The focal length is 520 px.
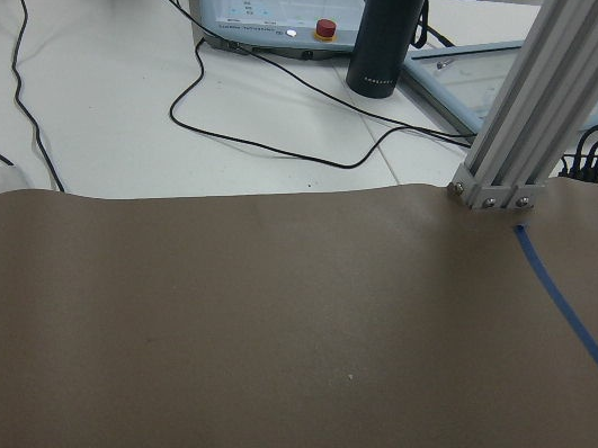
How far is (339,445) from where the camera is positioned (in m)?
0.269

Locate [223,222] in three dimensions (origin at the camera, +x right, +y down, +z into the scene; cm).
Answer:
(-5.3, -0.1, 36.8)

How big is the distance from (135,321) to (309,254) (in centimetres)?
12.2

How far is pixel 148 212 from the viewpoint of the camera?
36.2 cm

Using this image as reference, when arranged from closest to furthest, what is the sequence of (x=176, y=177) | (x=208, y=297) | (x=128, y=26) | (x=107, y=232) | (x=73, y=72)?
(x=208, y=297), (x=107, y=232), (x=176, y=177), (x=73, y=72), (x=128, y=26)

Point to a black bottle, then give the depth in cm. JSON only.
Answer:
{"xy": [385, 24], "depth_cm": 66.6}

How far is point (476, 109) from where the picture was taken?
0.704 metres

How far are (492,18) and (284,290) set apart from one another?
2.968 feet

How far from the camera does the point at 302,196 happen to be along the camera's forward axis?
40.1cm

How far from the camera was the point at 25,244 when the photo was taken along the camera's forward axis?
0.321m

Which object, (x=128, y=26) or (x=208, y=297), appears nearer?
(x=208, y=297)

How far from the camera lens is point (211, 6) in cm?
78.6

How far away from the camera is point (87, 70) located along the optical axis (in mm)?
670

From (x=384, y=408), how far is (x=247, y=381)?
0.255 ft

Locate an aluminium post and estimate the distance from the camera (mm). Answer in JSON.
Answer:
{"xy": [543, 86], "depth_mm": 345}

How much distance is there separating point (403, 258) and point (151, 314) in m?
0.177

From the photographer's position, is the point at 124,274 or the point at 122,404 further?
the point at 124,274

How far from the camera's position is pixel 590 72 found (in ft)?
1.136

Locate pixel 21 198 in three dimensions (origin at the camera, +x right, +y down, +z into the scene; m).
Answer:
(-0.183, -0.017, 0.344)
